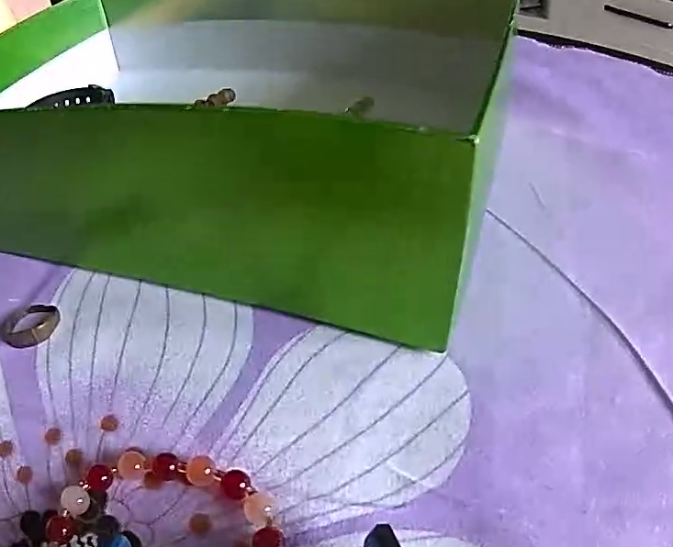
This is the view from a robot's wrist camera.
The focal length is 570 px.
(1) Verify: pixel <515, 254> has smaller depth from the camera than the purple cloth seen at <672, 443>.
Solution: No.
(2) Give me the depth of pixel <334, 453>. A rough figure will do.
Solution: I'd estimate 15 centimeters.
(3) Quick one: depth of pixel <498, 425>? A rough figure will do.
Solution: It's 15 centimeters away.
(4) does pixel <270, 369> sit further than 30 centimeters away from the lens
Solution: No.
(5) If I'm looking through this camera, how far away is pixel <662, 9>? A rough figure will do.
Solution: 143 centimeters or so.
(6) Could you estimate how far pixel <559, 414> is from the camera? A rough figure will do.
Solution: Depth: 16 centimeters.
